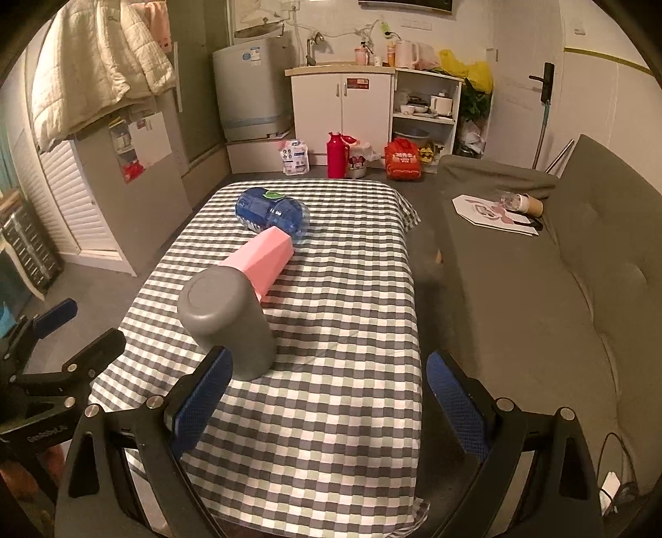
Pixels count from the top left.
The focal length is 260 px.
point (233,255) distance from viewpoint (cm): 28.3
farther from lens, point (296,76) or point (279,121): point (279,121)
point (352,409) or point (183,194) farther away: point (183,194)
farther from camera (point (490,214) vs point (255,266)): point (490,214)
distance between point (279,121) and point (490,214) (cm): 155.1
